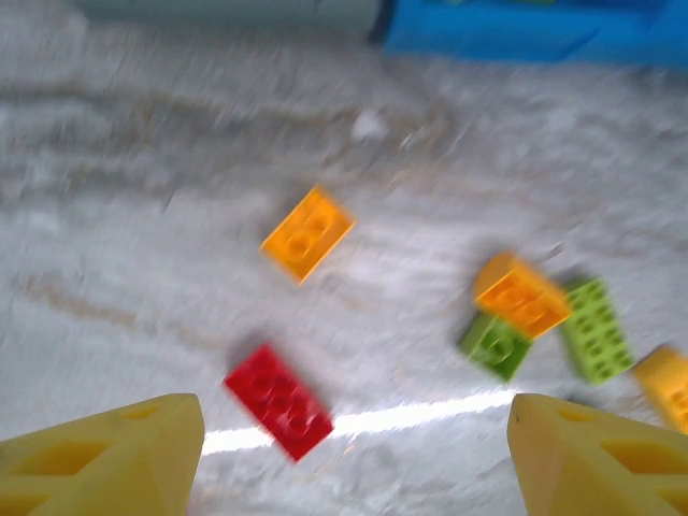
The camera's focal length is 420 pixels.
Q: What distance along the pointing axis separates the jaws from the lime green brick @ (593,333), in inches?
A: 6.0 in
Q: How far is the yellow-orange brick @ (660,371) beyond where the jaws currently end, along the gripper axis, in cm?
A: 15.7 cm
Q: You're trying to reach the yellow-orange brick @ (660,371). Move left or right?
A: right
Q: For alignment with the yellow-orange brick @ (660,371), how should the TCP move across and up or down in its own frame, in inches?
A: 8.2 in right and 4.7 in down
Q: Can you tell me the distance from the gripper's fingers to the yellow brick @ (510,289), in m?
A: 0.186 m
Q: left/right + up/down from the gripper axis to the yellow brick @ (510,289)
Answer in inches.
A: 3.7 in right and 2.1 in down
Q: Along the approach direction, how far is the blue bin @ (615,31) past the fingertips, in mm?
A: 190 mm
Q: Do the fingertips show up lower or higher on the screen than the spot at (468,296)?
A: lower
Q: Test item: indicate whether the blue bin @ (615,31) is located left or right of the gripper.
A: right
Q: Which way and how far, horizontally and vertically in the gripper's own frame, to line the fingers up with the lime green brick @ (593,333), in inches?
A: 6.0 in right and 3.4 in down
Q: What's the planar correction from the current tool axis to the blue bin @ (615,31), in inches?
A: 5.5 in right and 3.4 in up
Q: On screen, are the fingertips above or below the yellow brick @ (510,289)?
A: below
